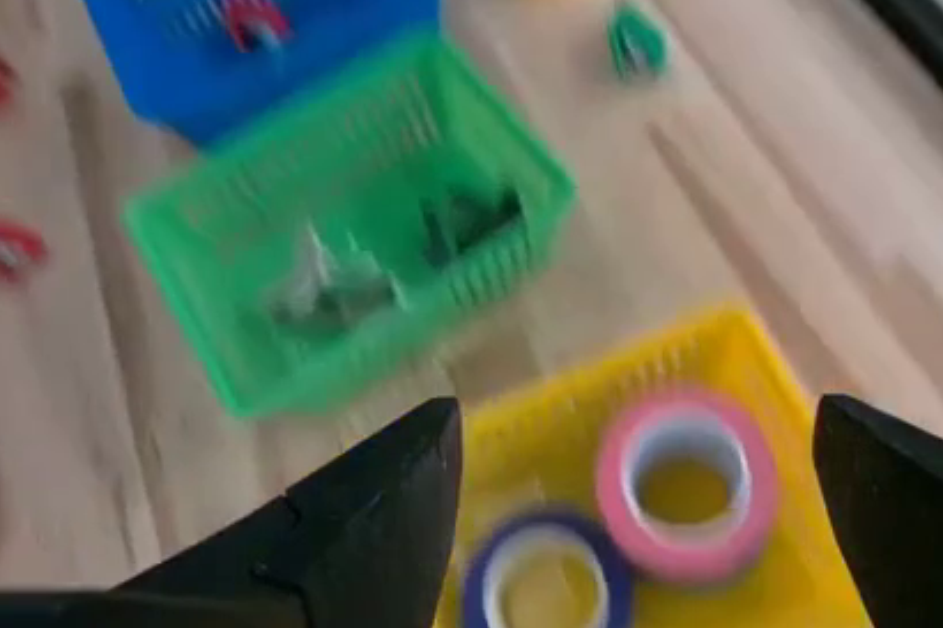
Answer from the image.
Prompt: If the image were mistakenly rotated 180 degrees, which side of centre would the pink tape roll land on, left or right?
Response: left

Prompt: To hold on to the pink tape roll for as long as possible while panning, which way should the camera go, right or left?
Response: right

